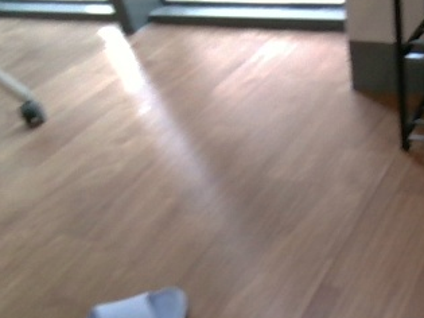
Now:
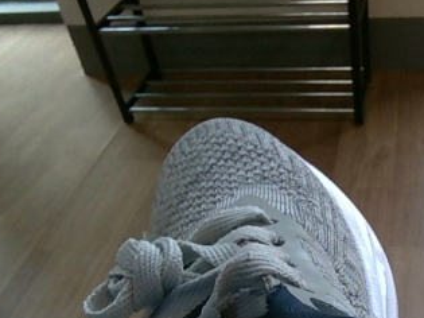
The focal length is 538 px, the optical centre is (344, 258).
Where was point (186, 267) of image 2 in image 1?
moved
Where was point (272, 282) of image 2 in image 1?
moved
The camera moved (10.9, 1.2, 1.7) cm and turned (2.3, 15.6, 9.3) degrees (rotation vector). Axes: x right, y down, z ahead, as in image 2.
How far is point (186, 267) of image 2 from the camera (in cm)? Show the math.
Same point in image 1: it moved, so can't triangulate
Estimated depth ≈ 12.8 cm
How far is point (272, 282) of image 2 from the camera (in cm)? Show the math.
Same point in image 1: it moved, so can't triangulate
Estimated depth ≈ 10.7 cm
